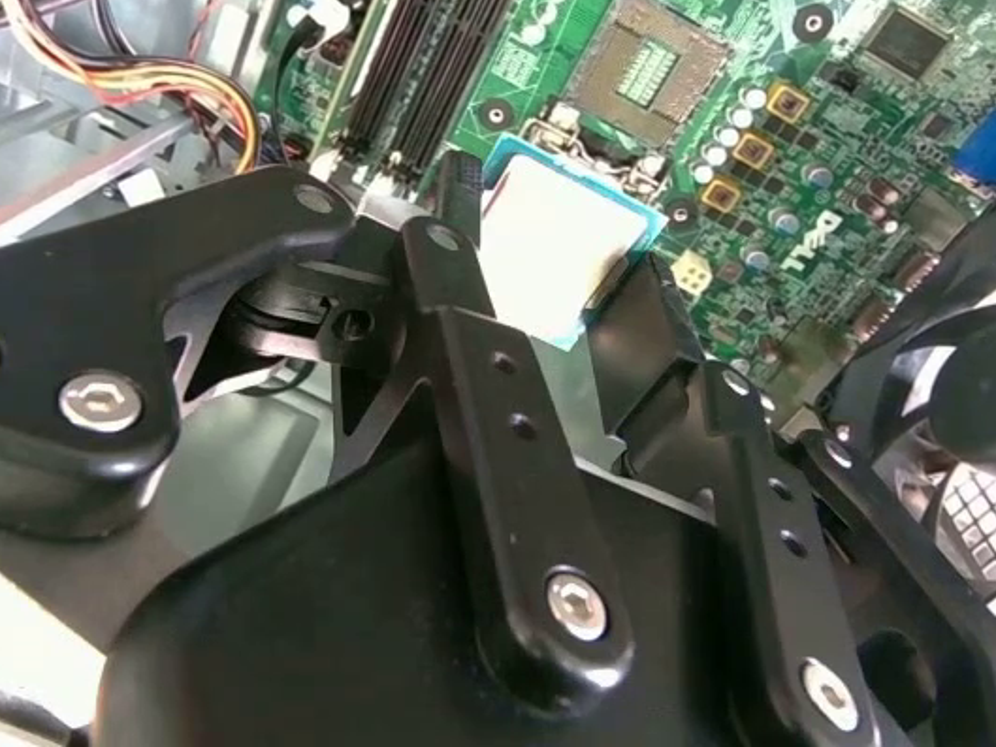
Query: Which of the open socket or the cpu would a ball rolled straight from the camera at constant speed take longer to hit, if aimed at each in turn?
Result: The open socket.
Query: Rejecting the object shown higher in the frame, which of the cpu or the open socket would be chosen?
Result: The cpu.
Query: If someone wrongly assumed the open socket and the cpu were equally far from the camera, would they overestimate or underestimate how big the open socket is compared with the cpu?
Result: Underestimate.
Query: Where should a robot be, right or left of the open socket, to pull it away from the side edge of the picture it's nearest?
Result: Left.
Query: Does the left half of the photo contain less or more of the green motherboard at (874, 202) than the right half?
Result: Less.
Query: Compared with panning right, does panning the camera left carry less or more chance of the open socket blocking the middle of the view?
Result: Less.
